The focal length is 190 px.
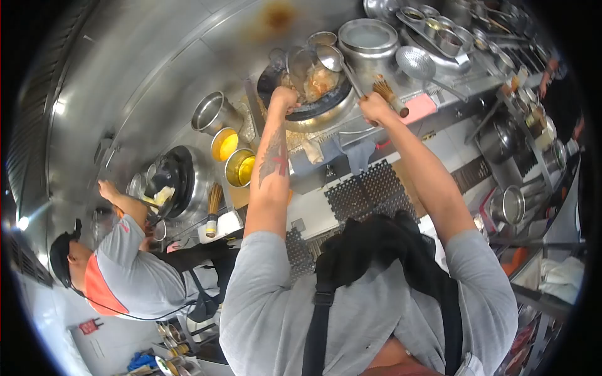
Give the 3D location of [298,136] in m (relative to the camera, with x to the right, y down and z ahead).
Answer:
(-0.008, -0.285, 0.908)

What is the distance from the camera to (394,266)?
282mm

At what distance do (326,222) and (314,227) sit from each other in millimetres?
107

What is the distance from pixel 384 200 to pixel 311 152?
0.900m

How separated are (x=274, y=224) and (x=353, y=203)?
1.199m

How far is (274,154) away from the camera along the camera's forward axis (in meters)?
0.394

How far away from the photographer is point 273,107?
420 mm

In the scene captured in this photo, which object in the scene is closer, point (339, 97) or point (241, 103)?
point (339, 97)

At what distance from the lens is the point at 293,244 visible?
1558 millimetres

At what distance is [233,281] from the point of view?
0.830 ft

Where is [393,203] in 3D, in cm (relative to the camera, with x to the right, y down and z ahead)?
(71.7, 6.6, 134.6)

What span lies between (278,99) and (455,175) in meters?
1.572

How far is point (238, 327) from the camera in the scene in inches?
7.20

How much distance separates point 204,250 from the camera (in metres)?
0.843

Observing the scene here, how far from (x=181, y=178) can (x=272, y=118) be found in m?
0.873

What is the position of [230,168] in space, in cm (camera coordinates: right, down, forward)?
(-32.8, -12.3, 85.4)

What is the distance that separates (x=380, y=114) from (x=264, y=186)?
31.2cm

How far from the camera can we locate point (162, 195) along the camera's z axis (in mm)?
955

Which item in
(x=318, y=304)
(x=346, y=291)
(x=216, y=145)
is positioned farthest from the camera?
(x=216, y=145)

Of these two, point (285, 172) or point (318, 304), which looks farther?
point (285, 172)

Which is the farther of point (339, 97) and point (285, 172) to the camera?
point (339, 97)

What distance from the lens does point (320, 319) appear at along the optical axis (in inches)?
7.58

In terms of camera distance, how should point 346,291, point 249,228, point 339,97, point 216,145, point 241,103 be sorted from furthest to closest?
1. point 241,103
2. point 216,145
3. point 339,97
4. point 249,228
5. point 346,291
